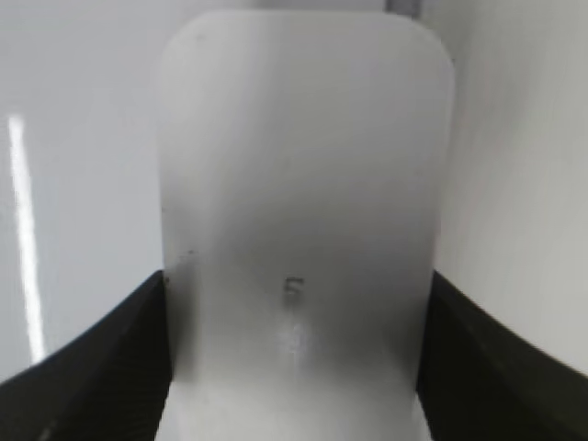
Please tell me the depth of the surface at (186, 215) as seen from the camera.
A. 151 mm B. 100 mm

B.

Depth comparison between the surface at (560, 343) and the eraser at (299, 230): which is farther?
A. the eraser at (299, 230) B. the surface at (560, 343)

B.

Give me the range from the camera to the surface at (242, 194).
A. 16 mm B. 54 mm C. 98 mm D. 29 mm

C.

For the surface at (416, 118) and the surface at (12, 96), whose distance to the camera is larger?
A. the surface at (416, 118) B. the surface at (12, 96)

B.

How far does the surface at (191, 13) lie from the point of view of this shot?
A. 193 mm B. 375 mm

A.

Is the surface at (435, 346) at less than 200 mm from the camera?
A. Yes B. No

A.

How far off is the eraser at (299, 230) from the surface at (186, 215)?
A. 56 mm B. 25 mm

B.

